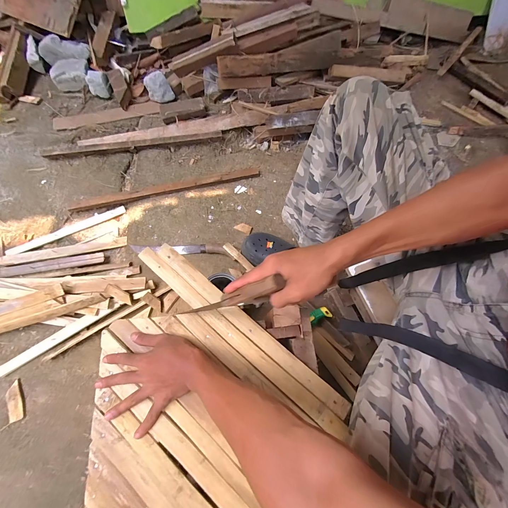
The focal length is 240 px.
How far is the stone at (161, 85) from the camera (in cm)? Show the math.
Edge pixels: (150, 72), (165, 103)
Actual size ≈ 13.5 cm
Size in the image = √((165 − 150)² + (103 − 72)²) = 34 px
Distance = focal length × actual size / size in the image = 240 × 13.5 / 34 = 95.3 cm
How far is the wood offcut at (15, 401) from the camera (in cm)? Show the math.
Edge pixels: (14, 380), (19, 421)
Actual size ≈ 10.7 cm
Size in the image = √((19 − 14)² + (421 − 380)²) = 41 px
Distance = focal length × actual size / size in the image = 240 × 10.7 / 41 = 62.6 cm
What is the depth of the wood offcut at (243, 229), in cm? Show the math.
Edge pixels: (235, 225), (250, 234)
Actual size ≈ 5.8 cm
Size in the image = √((250 − 235)² + (234 − 225)²) = 17 px
Distance = focal length × actual size / size in the image = 240 × 5.8 / 17 = 81.9 cm
